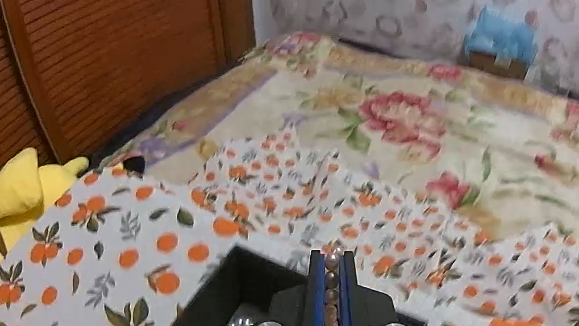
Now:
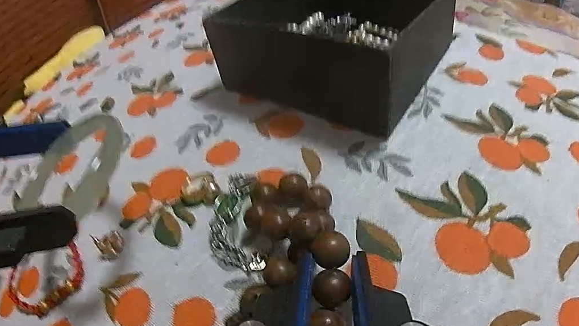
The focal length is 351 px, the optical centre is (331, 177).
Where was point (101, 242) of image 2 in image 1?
out of view
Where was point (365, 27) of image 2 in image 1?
out of view
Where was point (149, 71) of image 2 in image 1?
out of view
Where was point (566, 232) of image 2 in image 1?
out of view
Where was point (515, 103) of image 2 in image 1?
out of view
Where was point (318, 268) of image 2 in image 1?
out of view
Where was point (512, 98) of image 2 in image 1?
out of view
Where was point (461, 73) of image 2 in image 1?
out of view
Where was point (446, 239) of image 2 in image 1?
out of view
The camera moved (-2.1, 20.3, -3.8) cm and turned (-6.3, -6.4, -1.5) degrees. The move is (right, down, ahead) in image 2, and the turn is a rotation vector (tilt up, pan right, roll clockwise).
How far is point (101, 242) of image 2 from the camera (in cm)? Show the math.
Same point in image 1: out of view, so can't triangulate
Depth by eye ≈ 15.5 cm
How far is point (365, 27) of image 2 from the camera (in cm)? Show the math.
Same point in image 1: out of view, so can't triangulate
Depth by eye ≈ 26.5 cm
